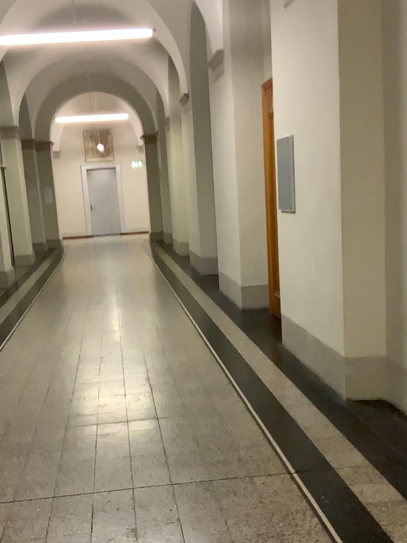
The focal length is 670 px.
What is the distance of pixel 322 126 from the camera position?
184 inches

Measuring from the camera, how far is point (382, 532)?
279cm

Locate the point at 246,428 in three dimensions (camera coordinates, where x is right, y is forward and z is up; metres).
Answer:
(0.26, 4.07, -0.96)

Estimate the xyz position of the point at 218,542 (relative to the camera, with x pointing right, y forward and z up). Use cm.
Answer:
(6, 278, -114)

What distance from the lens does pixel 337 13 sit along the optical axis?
4.25m

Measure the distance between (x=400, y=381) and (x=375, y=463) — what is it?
0.88m

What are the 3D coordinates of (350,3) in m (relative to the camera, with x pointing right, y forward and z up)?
(0.89, 4.21, 1.62)

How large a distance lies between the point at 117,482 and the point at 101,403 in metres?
1.31

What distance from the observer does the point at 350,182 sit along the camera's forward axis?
14.3ft

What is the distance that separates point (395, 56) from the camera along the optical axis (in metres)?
4.07

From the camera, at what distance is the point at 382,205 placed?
171 inches

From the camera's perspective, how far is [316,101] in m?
4.72

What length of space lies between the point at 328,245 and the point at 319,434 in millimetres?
1416

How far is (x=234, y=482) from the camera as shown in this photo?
11.0ft

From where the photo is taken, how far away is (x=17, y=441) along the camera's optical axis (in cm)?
402
